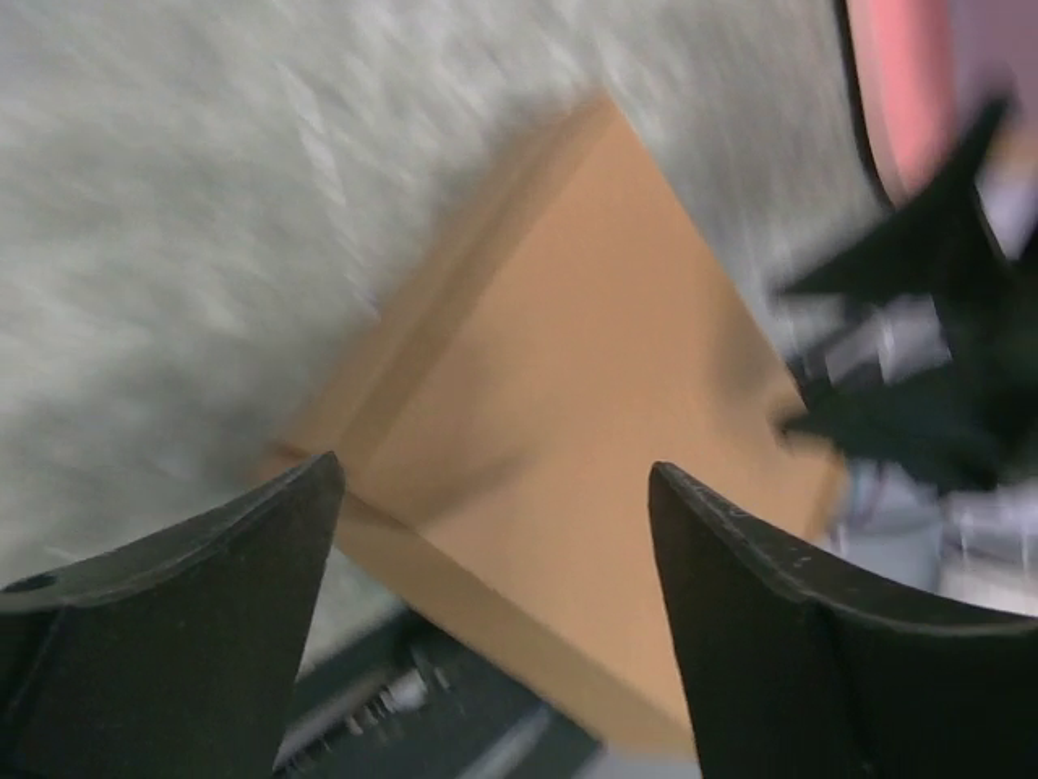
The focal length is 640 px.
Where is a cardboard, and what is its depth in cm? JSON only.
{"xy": [571, 344], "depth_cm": 23.8}
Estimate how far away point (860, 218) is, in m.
0.550
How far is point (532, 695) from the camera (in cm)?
32.4
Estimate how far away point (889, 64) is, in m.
0.502
